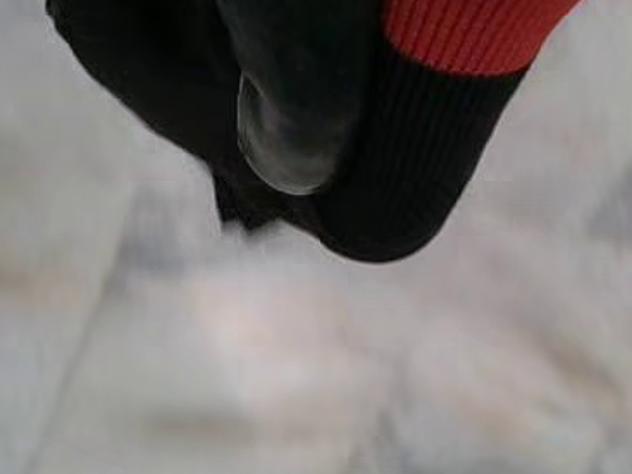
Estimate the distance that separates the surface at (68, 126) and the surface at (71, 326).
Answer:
19 centimeters
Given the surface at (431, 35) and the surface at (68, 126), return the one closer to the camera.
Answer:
The surface at (431, 35)
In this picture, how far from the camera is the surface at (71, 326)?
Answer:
68 centimeters
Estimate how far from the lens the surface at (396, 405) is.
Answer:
74 centimeters
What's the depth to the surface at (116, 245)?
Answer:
67 centimeters
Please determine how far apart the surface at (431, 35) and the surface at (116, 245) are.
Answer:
64 centimeters
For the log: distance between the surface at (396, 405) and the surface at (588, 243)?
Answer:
27 centimeters
